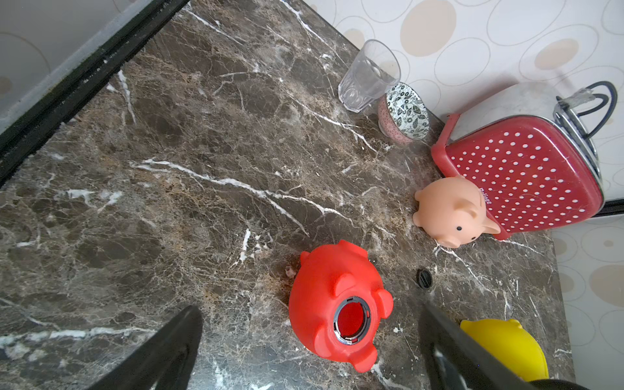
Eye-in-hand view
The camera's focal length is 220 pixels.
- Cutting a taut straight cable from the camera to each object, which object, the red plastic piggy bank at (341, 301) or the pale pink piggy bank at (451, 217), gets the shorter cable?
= the red plastic piggy bank
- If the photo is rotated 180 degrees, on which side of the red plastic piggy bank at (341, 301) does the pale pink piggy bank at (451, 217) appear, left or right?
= left
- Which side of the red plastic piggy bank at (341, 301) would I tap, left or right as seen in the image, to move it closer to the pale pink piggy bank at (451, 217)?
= left
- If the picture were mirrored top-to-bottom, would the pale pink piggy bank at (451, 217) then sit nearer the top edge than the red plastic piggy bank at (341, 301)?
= no
